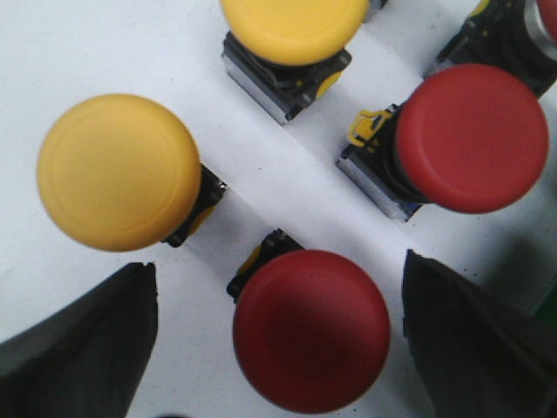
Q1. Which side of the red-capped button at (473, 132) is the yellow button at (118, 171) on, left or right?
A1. left

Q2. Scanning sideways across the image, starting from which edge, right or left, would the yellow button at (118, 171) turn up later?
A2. right

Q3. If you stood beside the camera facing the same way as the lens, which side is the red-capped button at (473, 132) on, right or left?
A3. right

